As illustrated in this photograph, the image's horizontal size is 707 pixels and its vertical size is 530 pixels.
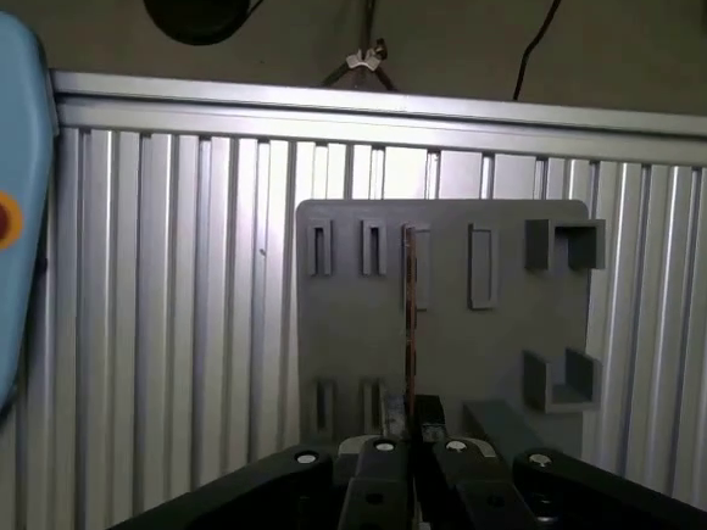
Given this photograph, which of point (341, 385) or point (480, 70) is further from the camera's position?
point (480, 70)

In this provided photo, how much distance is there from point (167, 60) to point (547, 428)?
1.108 m

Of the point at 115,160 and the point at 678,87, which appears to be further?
the point at 678,87

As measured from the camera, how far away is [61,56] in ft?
3.608

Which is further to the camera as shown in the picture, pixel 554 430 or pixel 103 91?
pixel 554 430

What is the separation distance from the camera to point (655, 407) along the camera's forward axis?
13.93 inches

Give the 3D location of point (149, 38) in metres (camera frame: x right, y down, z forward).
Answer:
(-0.462, -0.514, 1.095)

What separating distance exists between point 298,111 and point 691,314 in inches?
12.81

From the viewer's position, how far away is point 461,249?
0.332 m

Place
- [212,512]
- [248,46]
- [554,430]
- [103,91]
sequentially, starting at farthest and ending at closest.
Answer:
1. [248,46]
2. [554,430]
3. [103,91]
4. [212,512]

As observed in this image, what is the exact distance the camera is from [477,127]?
0.338 metres

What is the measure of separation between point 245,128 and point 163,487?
0.847ft

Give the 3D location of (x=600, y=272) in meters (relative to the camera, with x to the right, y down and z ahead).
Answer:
(0.181, 0.005, 0.346)

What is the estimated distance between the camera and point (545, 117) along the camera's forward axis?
0.336m

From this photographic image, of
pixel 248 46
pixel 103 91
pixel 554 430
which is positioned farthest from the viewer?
pixel 248 46

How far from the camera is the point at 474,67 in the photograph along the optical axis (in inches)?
43.99

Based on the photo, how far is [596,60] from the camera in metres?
1.136

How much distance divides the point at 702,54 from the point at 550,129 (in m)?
1.164

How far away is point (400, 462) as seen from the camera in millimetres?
108

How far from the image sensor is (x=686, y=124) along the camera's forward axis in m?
0.339

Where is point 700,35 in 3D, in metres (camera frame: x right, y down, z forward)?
(0.853, -0.564, 1.144)

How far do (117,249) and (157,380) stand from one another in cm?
9.5

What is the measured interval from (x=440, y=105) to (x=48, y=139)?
9.95 inches
